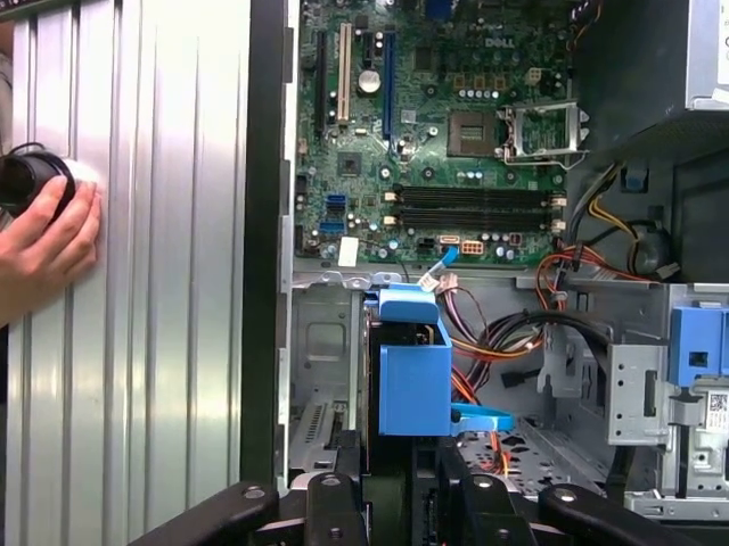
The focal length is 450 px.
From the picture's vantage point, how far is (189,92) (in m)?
0.423

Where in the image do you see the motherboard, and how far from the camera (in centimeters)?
(456, 135), 40.5 centimeters

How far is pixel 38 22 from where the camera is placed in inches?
16.52

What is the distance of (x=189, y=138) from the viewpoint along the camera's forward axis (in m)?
0.423

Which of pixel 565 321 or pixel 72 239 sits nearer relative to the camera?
pixel 565 321

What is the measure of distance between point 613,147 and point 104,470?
0.532m

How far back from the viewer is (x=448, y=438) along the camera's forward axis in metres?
0.144

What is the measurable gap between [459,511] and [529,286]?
0.336 m

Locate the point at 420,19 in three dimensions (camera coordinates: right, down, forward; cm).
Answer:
(5.1, -23.5, 40.4)

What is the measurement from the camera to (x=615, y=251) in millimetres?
418

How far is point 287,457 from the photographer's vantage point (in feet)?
0.857

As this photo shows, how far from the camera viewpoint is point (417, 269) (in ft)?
1.347

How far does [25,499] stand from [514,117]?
22.65 inches

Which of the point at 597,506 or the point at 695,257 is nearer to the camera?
the point at 597,506

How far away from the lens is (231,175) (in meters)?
0.425

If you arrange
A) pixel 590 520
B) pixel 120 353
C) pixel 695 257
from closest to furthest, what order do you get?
pixel 590 520, pixel 695 257, pixel 120 353

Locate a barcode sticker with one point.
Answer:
(718, 400)

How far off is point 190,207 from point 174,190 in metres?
0.022

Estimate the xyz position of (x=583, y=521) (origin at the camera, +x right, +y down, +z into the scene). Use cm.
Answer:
(4.7, 5.2, 9.6)

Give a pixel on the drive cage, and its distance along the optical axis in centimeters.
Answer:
[632,393], 26.6 centimeters
